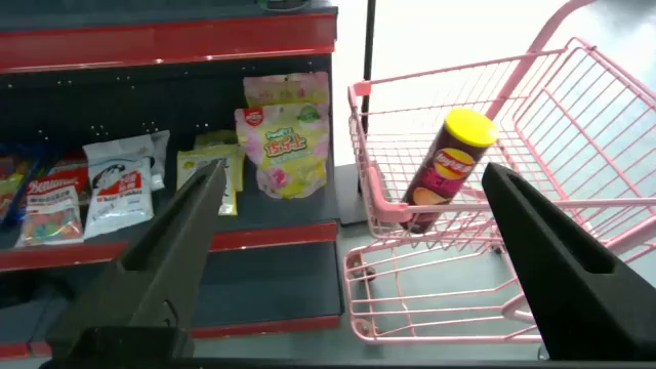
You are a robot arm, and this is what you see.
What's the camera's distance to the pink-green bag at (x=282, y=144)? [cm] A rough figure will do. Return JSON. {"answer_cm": 62}
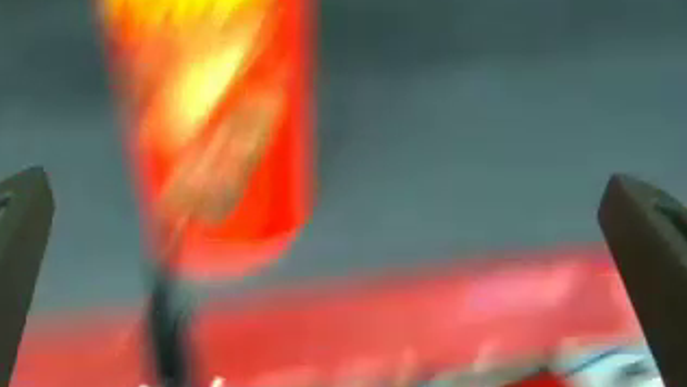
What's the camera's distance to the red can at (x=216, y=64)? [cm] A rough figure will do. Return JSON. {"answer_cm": 21}
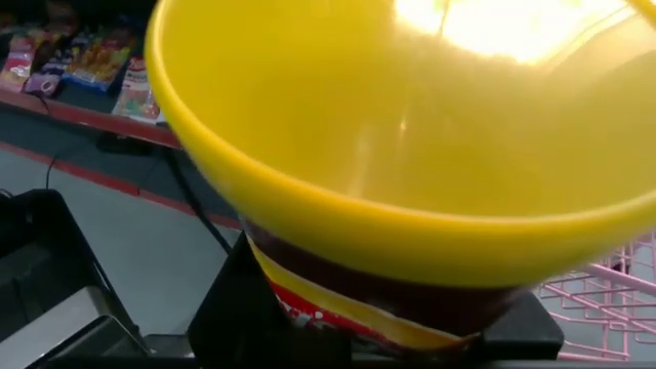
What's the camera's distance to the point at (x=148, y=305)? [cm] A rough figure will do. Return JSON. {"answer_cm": 98}
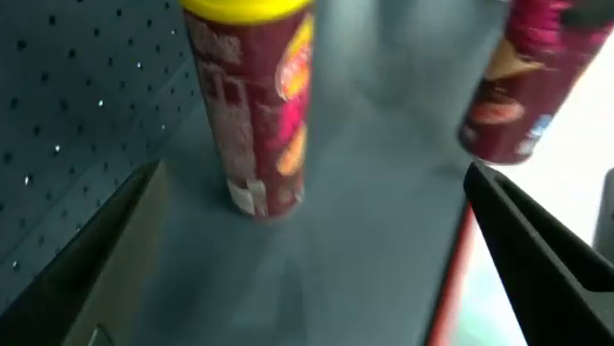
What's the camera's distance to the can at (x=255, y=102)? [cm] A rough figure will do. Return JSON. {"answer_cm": 21}
